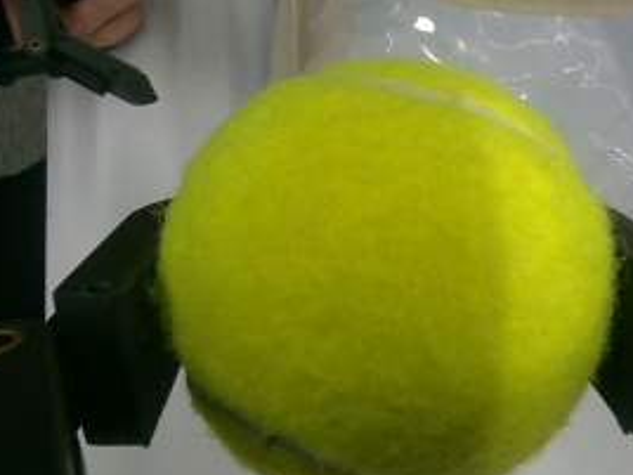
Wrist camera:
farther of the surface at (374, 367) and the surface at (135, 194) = The surface at (135, 194)
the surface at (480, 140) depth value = 0.066 meters
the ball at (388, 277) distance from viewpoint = 0.061 meters
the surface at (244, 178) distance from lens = 0.068 meters
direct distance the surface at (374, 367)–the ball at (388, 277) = 0.011 meters
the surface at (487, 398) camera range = 0.061 meters
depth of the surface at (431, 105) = 0.069 meters
